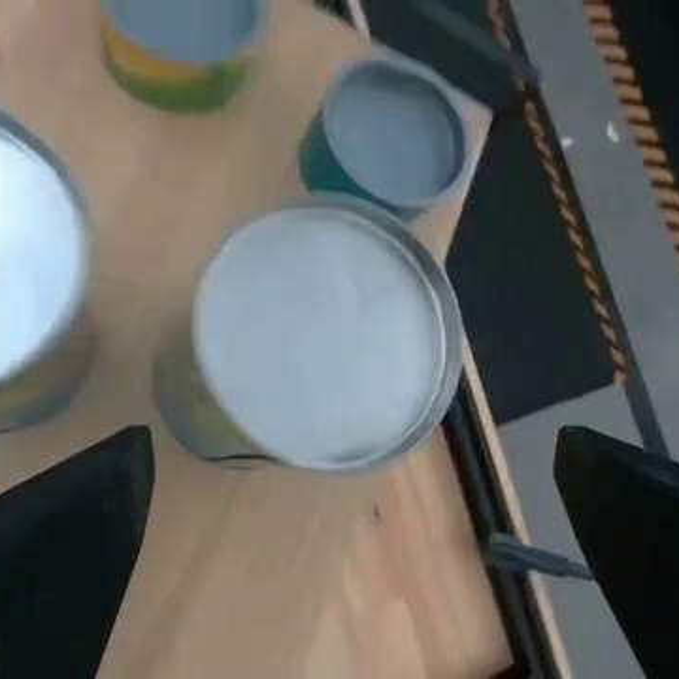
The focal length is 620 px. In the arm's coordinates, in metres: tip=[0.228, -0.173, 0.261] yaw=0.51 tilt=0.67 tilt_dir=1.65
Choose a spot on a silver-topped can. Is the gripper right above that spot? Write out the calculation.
Silver-topped can: pixel (321, 342)
Spot straight below the gripper: (310, 459)
Gap right in the image ≈ 0.003 m
Gap up in the image ≈ 0.027 m
Image right, in the arm's axes = (cos(yaw), sin(yaw)) = (cos(0.51), sin(0.51)) = (0.873, 0.488)
Image up, in the arm's axes = (-sin(yaw), cos(yaw)) = (-0.488, 0.873)
Move = gap right * image right + gap up * image up = 0.003 * (0.873, 0.488) + 0.027 * (-0.488, 0.873) = (-0.011, 0.025) m
New position = tip + move = (0.228, -0.173) + (-0.011, 0.025) = (0.217, -0.148) m
Length of the move = sqrt((-0.011)^2 + 0.025^2) = 0.027 m
Lined up (within 0.02 m)? 0.027 >= 0.02, so no
